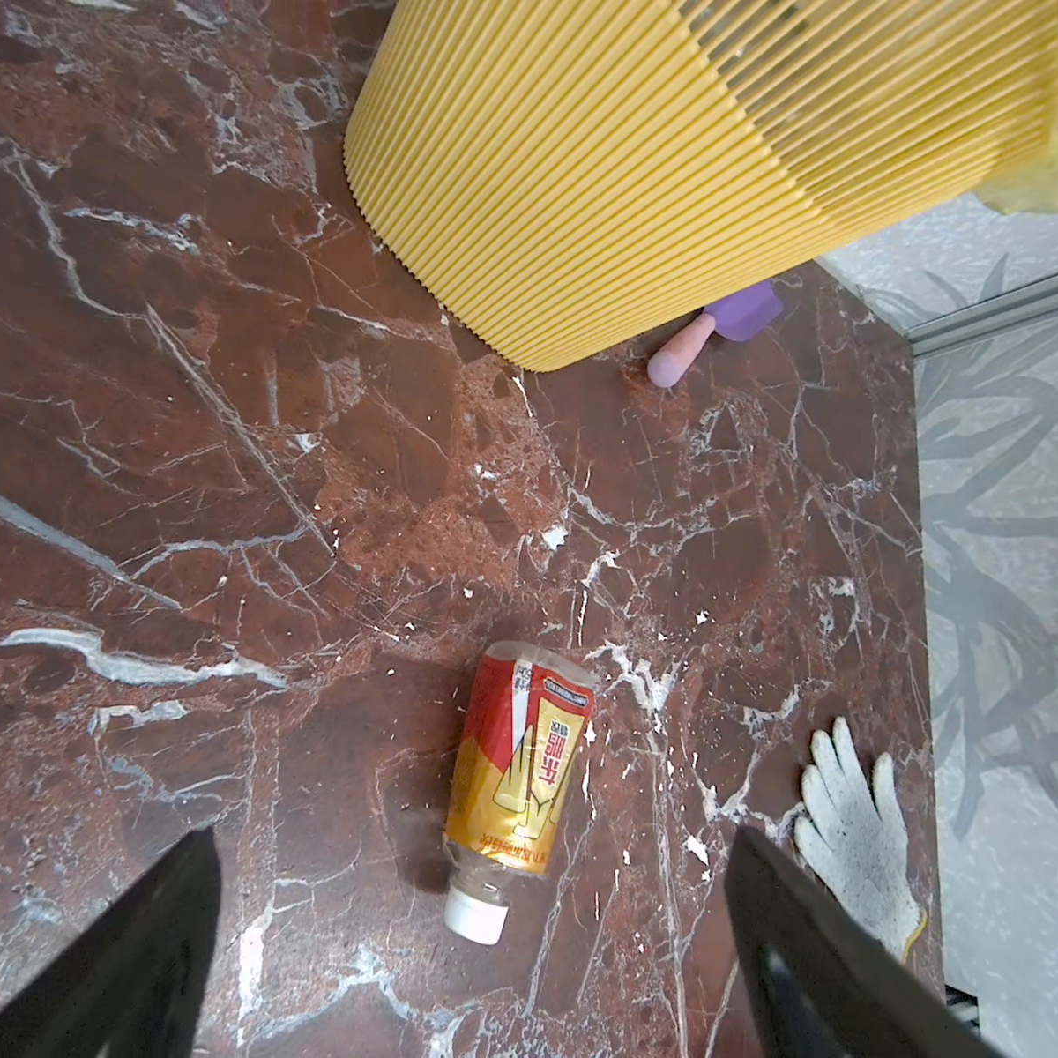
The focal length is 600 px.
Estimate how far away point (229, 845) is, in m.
0.271
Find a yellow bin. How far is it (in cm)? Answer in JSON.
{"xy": [601, 160], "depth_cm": 24.5}
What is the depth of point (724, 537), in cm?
50.1
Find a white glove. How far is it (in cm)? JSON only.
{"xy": [854, 843], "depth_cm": 53.6}
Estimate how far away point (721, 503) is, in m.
0.505
